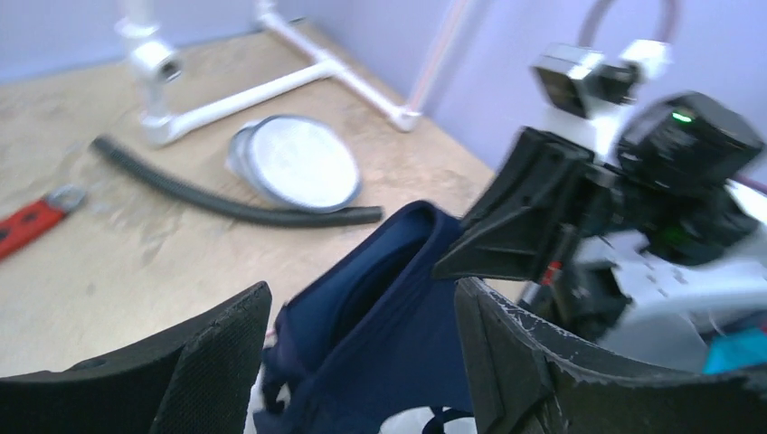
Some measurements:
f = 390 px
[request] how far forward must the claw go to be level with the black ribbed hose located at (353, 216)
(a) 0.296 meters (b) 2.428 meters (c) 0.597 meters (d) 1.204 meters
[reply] a
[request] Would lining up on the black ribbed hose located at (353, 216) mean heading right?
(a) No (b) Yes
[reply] a
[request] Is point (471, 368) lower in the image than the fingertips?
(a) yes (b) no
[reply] a
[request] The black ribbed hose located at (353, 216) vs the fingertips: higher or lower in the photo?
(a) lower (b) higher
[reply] b
